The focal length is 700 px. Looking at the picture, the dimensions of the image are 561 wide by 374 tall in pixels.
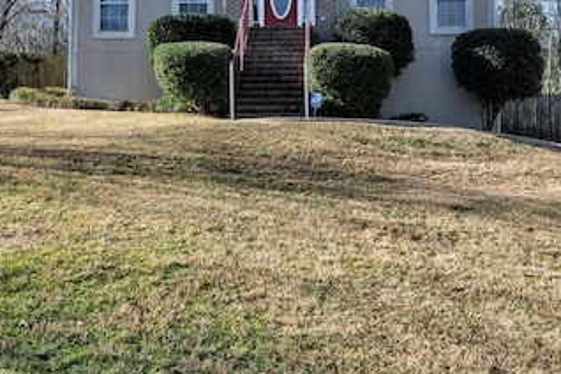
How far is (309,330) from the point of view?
4.12m

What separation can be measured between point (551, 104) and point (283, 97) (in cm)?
995

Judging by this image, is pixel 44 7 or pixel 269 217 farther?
pixel 44 7

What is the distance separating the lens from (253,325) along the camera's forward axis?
4126 millimetres

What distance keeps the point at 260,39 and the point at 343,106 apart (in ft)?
9.77

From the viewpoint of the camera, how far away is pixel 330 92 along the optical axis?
12.9 meters

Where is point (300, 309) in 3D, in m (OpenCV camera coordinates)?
(0.12, 0.74, 4.38)

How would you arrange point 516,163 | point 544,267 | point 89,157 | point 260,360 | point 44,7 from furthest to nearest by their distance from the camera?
1. point 44,7
2. point 516,163
3. point 89,157
4. point 544,267
5. point 260,360

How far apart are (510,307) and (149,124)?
22.3 ft

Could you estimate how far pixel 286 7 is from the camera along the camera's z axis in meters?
15.5

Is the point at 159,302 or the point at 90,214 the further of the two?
the point at 90,214

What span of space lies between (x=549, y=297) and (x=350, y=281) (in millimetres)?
1344

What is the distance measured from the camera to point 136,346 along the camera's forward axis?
3824 mm

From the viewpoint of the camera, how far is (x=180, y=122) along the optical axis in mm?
10455

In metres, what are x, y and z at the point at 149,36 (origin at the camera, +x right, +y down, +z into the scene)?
(-2.83, -3.25, 14.93)

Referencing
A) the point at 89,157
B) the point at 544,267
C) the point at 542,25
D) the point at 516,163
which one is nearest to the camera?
the point at 544,267

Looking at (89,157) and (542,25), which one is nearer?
(89,157)

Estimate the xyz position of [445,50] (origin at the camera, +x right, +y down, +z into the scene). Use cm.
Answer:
(363, -301, 1526)

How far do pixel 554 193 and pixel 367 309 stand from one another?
449 centimetres

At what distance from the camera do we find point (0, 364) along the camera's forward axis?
3609 millimetres

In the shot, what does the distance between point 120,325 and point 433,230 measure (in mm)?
3052

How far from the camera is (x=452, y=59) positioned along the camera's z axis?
1503 centimetres

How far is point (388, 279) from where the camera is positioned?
16.3ft
